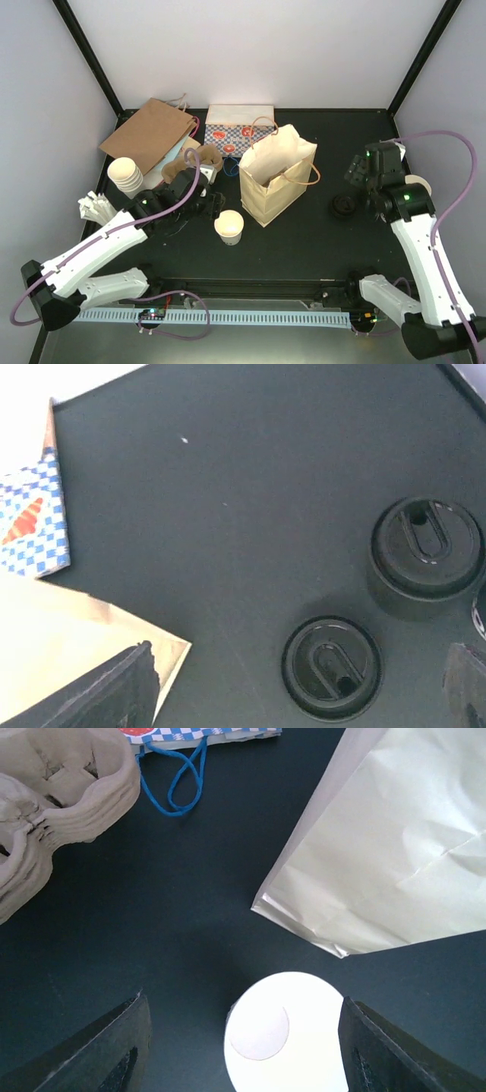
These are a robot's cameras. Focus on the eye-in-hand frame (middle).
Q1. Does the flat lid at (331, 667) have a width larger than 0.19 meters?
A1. no

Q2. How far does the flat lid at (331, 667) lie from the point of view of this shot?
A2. 0.307 meters

